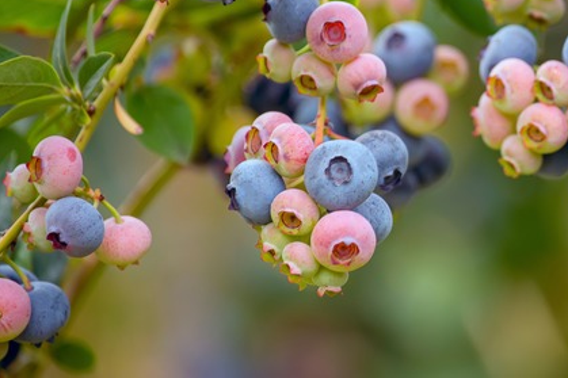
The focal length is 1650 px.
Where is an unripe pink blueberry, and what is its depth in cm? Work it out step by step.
Pixel: (343, 241)
Opposite edges: (311, 240), (376, 241)
Size in the image = sqrt((376 - 311)**2 + (241 - 240)**2) = 65 px
Actual size ~ 1.3 cm
Depth = focal length * actual size / size in the image = 1650 * 1.3 / 65 = 33.0 cm
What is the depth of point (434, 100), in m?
0.409
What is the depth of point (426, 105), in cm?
40.9
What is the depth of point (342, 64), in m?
0.338
